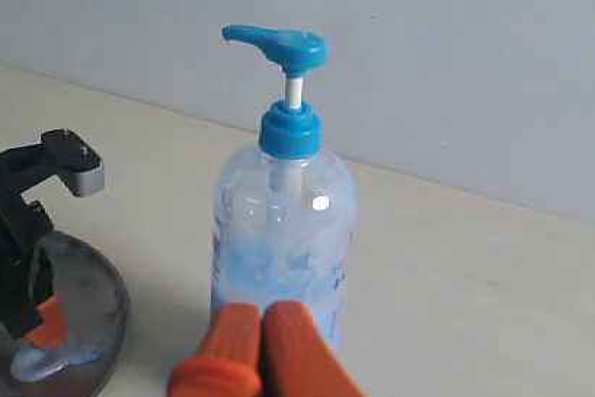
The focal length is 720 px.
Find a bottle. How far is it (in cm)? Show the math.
Pixel: (281, 217)
Edges: (217, 182), (357, 189)
Size in pixels = sqrt((357 - 217)^2 + (189 - 182)^2) = 140 px
Physical size: about 8.3 cm
Depth = focal length * physical size / size in pixels = 720 * 8.3 / 140 = 42.7 cm
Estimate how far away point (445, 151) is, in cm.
74.3
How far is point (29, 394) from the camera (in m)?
0.499
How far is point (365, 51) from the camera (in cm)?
73.0
